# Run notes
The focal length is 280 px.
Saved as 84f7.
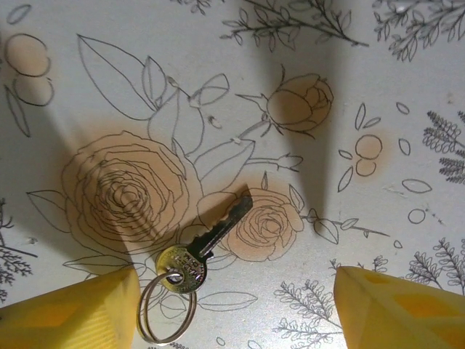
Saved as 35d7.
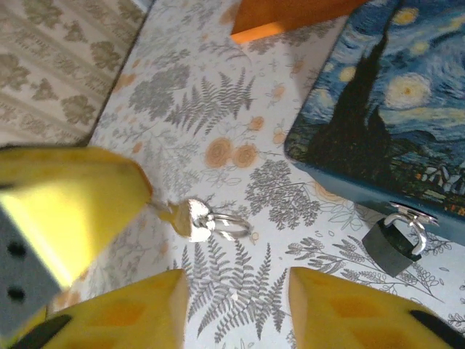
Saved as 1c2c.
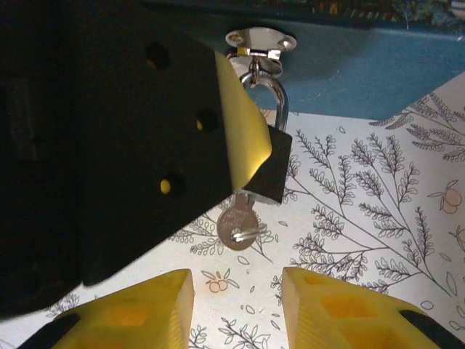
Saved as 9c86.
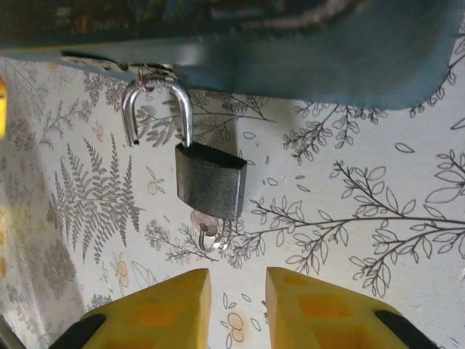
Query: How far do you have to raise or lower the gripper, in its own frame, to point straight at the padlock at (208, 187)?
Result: Up 16 millimeters
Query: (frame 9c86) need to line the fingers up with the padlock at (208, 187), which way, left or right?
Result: Left
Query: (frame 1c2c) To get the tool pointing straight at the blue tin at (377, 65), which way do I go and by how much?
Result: Right 51 millimeters and up 64 millimeters
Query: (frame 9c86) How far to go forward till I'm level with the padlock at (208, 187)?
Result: 36 millimeters
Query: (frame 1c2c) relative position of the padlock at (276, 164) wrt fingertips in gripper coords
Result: Right 14 millimeters, up 30 millimeters and forward 27 millimeters
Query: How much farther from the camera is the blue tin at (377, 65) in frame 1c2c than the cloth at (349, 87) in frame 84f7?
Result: 22 millimeters
